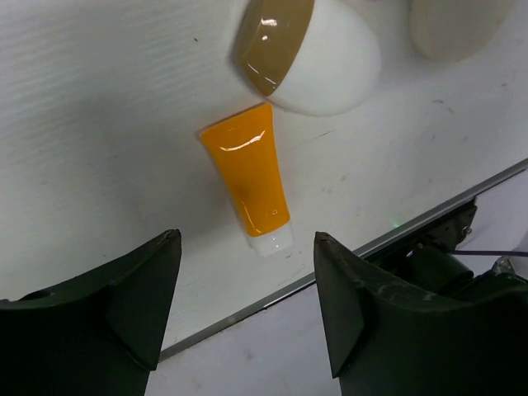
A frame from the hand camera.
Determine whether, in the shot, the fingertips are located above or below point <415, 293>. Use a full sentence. The fingertips appear above point <415, 293> in the shot.
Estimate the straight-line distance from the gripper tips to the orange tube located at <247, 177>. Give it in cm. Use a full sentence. From the end effector fingertips to the orange tube located at <247, 177> it is 6.5 cm.
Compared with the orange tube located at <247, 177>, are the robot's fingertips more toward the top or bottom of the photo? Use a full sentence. The robot's fingertips are nearer the bottom of the photo than the orange tube located at <247, 177>.
